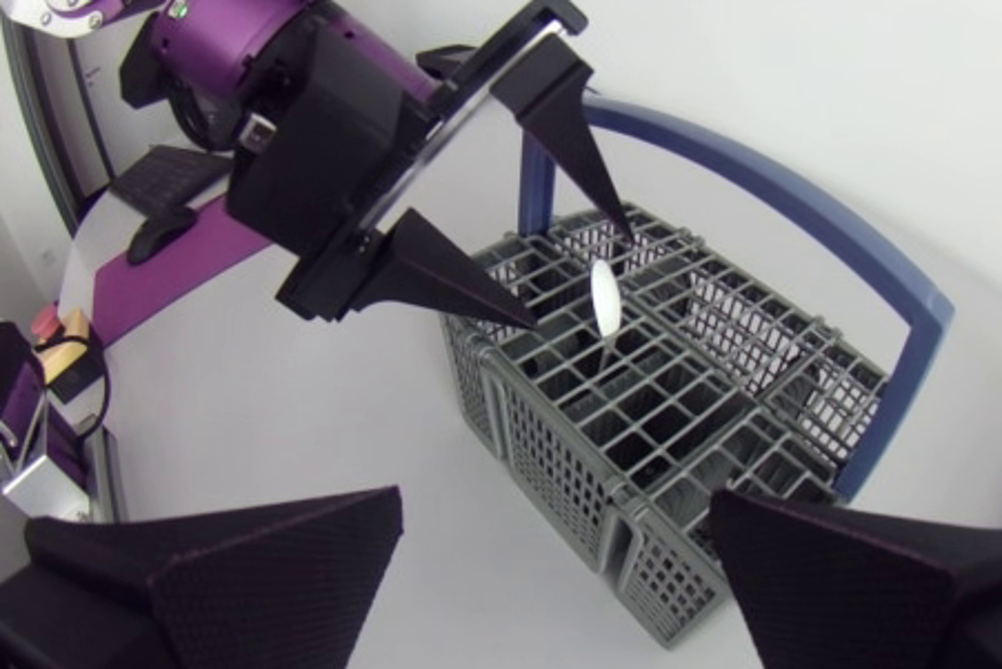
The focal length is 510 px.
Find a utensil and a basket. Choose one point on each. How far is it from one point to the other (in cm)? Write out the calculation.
Utensil: pixel (603, 296), depth: about 22.2 cm
Basket: pixel (649, 418), depth: about 20.4 cm
Gap in the image plane: about 5.5 cm
Depth gap = 22.2 - 20.4 = 1.8 cm
Distance = sqrt(gap in the image plane^2 + depth gap^2) = sqrt(5.5^2 + 1.8^2) = 5.8 cm
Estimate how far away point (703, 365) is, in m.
0.22
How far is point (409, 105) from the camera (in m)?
0.14
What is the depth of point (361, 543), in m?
0.08
